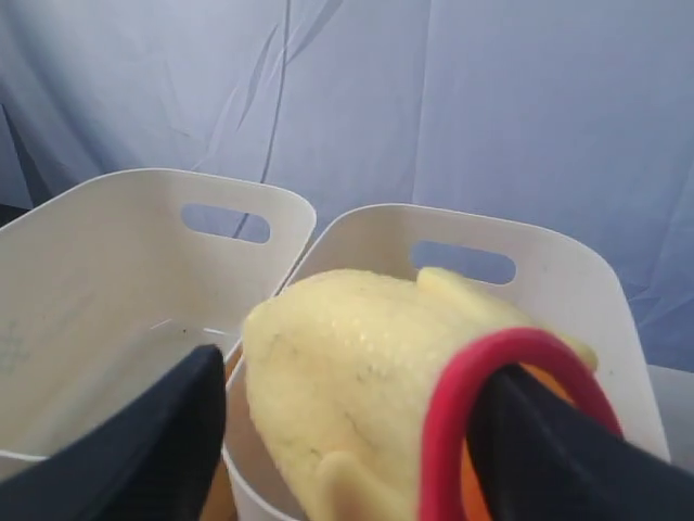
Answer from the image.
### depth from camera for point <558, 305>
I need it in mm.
I'd say 354 mm.

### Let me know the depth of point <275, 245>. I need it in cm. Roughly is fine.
Maybe 41 cm.

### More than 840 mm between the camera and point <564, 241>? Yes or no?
No.

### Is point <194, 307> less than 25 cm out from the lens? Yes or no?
No.

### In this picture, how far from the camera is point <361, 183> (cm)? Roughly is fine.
Close to 60 cm.

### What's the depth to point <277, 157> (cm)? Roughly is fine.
Point <277, 157> sits about 62 cm away.

